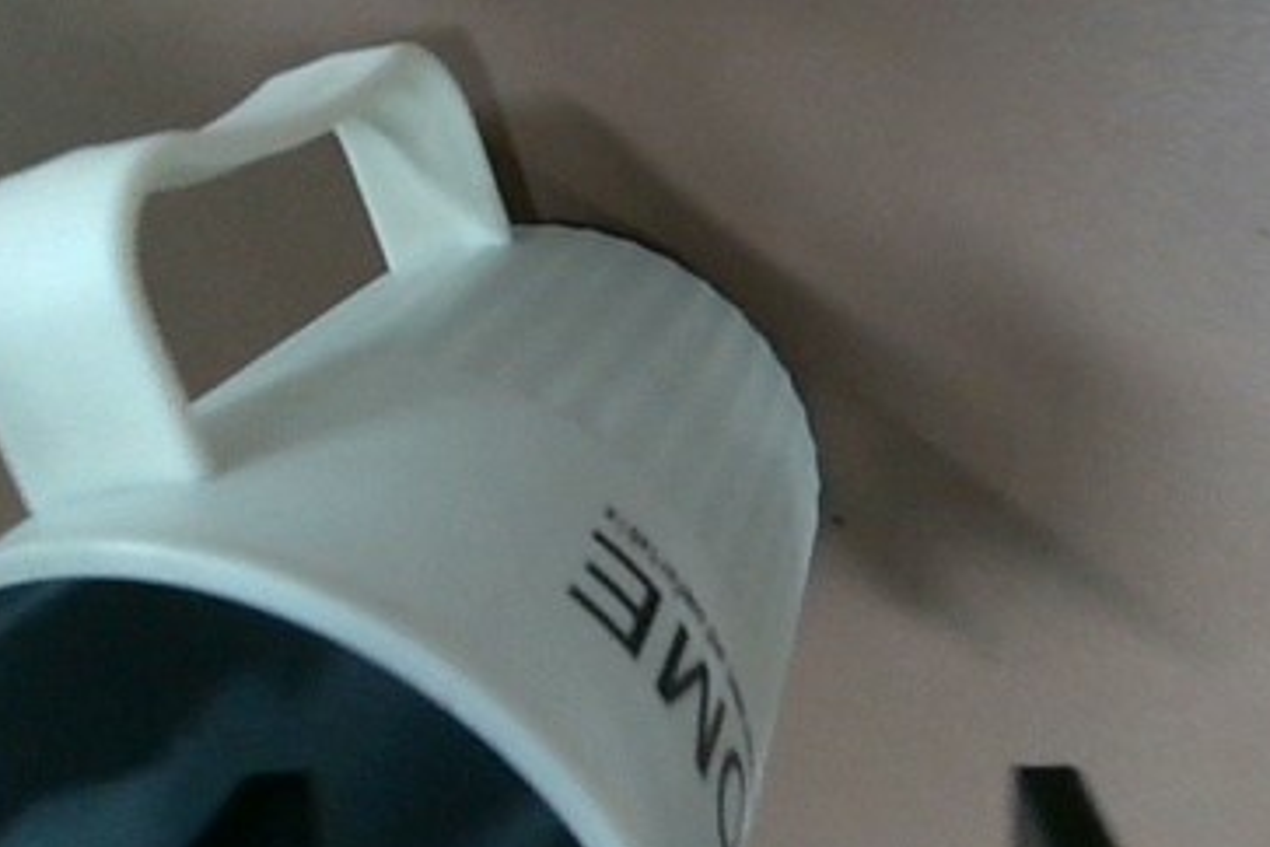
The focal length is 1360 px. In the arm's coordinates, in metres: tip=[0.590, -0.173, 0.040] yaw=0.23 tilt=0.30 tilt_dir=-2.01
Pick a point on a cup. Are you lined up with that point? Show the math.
Cup: at (463, 558)
Where the gripper would land: (668, 803)
Gap right in the picture ≈ -0.005 m
Gap up in the picture ≈ 0.057 m
Picture right, in the arm's axes = (cos(yaw), sin(yaw)) = (cos(0.23), sin(0.23)) = (0.974, 0.228)
Picture up, in the arm's axes = (-sin(yaw), cos(yaw)) = (-0.228, 0.974)
Move = gap right × picture right + gap up × picture up = -0.005 × (0.974, 0.228) + 0.057 × (-0.228, 0.974) = (-0.018, 0.054) m
Goal = tip + move = (0.590, -0.173) + (-0.018, 0.054) = (0.572, -0.119) m
Distance to move = √((-0.018)² + 0.054²) = 0.057 m
Lined up (within 0.02 m)? 0.057 ≥ 0.02, so no
